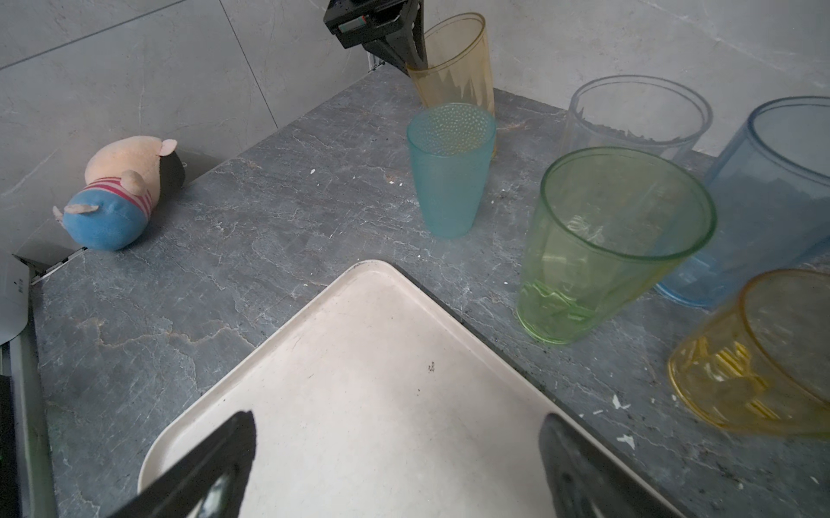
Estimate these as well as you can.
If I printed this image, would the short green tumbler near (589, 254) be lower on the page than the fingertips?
No.

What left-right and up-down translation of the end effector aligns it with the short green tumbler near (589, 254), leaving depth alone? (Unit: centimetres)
9.6 cm right and 2.4 cm up, roughly.

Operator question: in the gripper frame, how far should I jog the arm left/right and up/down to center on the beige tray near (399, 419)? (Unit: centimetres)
Move the gripper 0.2 cm left and 12.8 cm down.

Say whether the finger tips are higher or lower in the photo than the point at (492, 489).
In the photo, the finger tips appear higher than the point at (492, 489).

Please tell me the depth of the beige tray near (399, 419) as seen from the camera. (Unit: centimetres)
The depth is 23.8 cm.

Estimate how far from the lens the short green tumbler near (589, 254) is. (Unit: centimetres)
Somewhere near 14.8 cm.

